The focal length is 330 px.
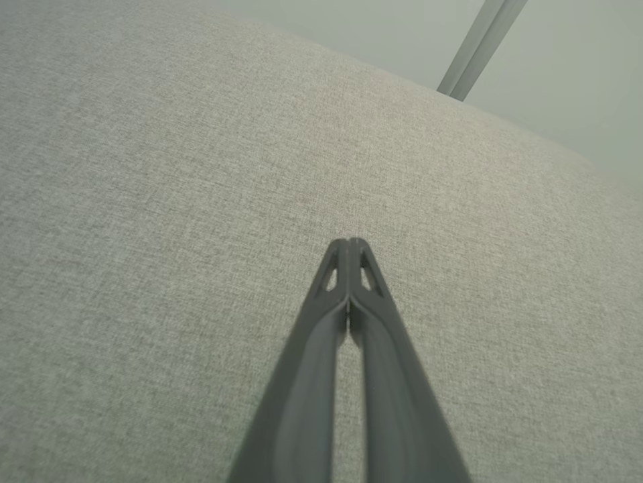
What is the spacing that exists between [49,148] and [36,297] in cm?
8.2

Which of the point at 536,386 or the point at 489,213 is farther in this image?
the point at 489,213

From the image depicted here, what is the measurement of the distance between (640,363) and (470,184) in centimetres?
15.6

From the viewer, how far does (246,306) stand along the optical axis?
14.5 cm

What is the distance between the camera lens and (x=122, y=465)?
109mm

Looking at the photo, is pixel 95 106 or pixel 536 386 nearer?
pixel 536 386

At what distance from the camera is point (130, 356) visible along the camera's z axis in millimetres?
124

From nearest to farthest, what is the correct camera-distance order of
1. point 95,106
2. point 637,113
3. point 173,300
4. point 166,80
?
point 173,300
point 95,106
point 166,80
point 637,113

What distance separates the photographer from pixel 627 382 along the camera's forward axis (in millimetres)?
174

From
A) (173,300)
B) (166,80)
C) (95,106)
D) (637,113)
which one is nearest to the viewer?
(173,300)

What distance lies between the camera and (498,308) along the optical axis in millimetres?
179

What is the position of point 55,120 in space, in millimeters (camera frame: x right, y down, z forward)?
(-143, -65, 176)

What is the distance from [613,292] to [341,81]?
27.7 centimetres

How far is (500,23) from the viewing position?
1.860 ft

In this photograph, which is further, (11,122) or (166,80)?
(166,80)

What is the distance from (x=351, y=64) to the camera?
34.4 cm

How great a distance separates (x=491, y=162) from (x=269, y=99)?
19.5 cm

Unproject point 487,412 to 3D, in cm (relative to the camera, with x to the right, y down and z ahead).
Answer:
(7.6, 7.8, 14.6)

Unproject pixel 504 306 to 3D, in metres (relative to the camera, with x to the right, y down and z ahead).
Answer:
(0.104, 0.037, 0.180)

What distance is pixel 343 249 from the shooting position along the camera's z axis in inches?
3.68

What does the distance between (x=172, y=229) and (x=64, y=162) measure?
66 mm

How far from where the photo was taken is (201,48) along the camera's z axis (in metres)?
0.26

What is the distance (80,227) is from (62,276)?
24mm
